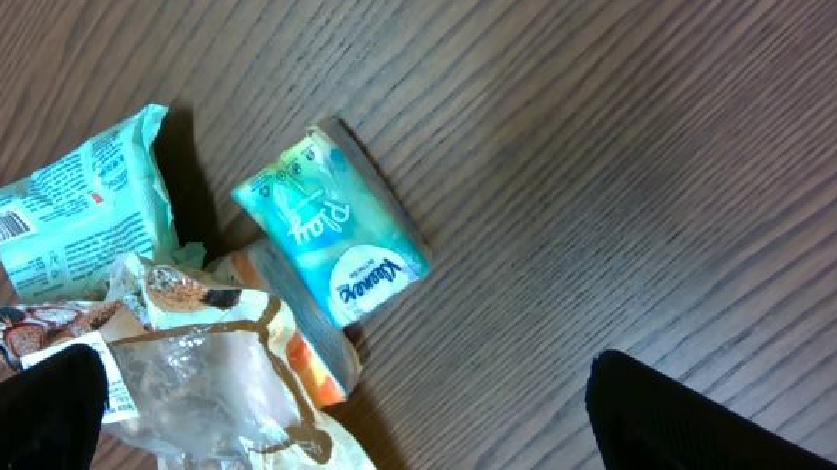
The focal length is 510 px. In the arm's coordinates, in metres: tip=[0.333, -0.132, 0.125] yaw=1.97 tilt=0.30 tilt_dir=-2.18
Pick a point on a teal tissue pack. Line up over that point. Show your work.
Teal tissue pack: at (329, 230)
Where the gripper would land: (395, 233)
Error right in the image ≈ -0.025 m
Error up in the image ≈ 0.000 m
Image right, in the arm's axes = (cos(yaw), sin(yaw)) = (cos(1.97), sin(1.97)) = (-0.389, 0.921)
Image up, in the arm's axes = (-sin(yaw), cos(yaw)) = (-0.921, -0.389)
Move = error right * image right + error up * image up = -0.025 * (-0.389, 0.921) + 0.000 * (-0.921, -0.389) = (0.010, -0.023) m
Target = tip + move = (0.333, -0.132) + (0.010, -0.023) = (0.343, -0.155) m
Length of the move = sqrt(0.010^2 + (-0.023)^2) = 0.025 m
Lined up already (within 0.02 m)? 0.025 >= 0.02, so no
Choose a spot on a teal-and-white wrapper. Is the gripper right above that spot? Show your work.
Teal-and-white wrapper: at (83, 207)
Where the gripper would land: (395, 233)
Error right in the image ≈ -0.140 m
Error up in the image ≈ 0.003 m
Image right, in the arm's axes = (cos(yaw), sin(yaw)) = (cos(1.97), sin(1.97)) = (-0.389, 0.921)
Image up, in the arm's axes = (-sin(yaw), cos(yaw)) = (-0.921, -0.389)
Move = error right * image right + error up * image up = -0.140 * (-0.389, 0.921) + 0.003 * (-0.921, -0.389) = (0.052, -0.130) m
Target = tip + move = (0.333, -0.132) + (0.052, -0.130) = (0.385, -0.262) m
Length of the move = sqrt(0.052^2 + (-0.130)^2) = 0.140 m
Lined up (within 0.02 m)? 0.140 >= 0.02, so no
